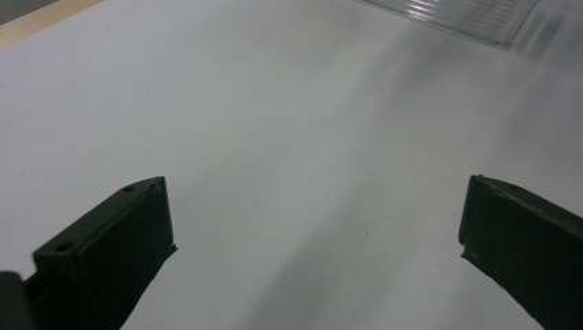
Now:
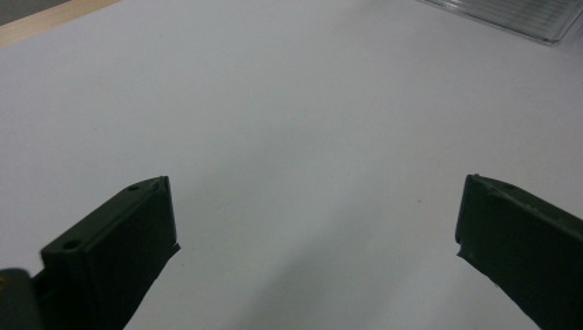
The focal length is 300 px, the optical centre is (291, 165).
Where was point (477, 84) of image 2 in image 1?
[429, 95]
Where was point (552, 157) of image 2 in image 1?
[503, 171]
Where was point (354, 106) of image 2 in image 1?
[300, 129]
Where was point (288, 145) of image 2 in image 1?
[229, 179]
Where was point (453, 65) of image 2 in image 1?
[404, 75]
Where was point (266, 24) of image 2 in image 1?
[211, 41]
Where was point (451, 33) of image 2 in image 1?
[403, 40]
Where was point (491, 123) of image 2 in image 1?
[443, 137]
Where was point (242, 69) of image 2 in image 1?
[184, 95]
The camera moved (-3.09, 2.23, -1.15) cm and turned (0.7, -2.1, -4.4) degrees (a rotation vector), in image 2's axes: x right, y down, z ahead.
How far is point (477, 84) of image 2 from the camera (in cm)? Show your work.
In image 1: (429, 95)
Lens distortion: small
Without the rotation = (429, 95) rotated by (-0.7, 2.1, 4.4) degrees = (447, 109)
Shift in x = 447 - 477 = -30 px
Pixels from centre = 447 - 291 = 156 px
Depth = (focal length * move right - pixels from centre * move ahead) / shift = (300 * (-3.09) - 156 * (-1.15)) / (-30) = (-927 - (-179.4)) / (-30) = -747.6 / (-30) = 24.9 cm
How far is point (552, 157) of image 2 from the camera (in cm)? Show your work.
In image 1: (503, 171)
Lens distortion: small
Without the rotation = (503, 171) rotated by (-0.7, 2.1, 4.4) degrees = (519, 192)
Shift in y = 192 - 157 = 35 px
Pixels from centre = 192 - 165 = 27 px
Depth = (focal length * move down - pixels from centre * move ahead) / shift = (300 * 2.23 - 27 * (-1.15)) / 35 = (669 - (-31.05)) / 35 = 700.05 / 35 = 20.0 cm
